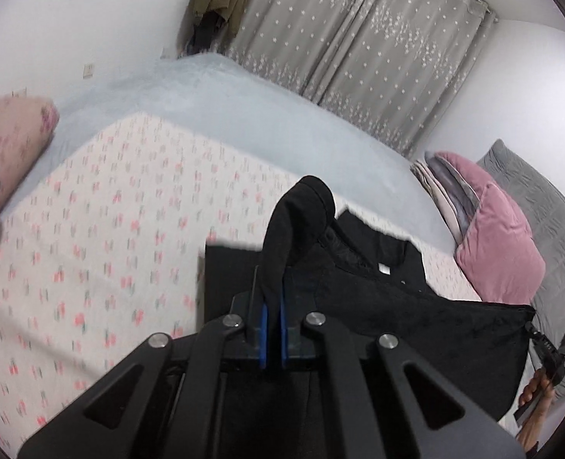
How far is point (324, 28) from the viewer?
154.0 centimetres

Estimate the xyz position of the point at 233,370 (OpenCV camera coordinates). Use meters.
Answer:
(-0.015, 0.046, 0.066)

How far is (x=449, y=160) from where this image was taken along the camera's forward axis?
102.2 centimetres

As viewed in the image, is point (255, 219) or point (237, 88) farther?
point (237, 88)

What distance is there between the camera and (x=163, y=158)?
0.377 metres

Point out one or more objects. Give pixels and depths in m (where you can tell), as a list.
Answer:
- black garment [416,318]
- pale blue bed cover [224,98]: 0.702 m
- cherry-print sheet [88,249]: 0.218 m
- grey quilt [551,217]
- pink pillow [493,249]

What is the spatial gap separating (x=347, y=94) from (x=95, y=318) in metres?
2.429

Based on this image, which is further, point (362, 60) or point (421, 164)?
point (362, 60)

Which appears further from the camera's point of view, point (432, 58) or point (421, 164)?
point (432, 58)

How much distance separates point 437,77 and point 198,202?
2.654m

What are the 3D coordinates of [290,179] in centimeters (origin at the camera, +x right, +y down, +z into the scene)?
(1.9, -11.2, 52.4)

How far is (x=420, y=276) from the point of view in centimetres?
42.8

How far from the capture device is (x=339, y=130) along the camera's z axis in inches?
40.88

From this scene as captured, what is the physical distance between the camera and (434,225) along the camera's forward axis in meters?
0.812

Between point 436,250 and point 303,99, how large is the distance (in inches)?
40.33

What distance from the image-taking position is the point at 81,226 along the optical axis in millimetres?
227

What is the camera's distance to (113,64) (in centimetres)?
93.0

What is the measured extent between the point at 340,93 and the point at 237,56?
1.049 m
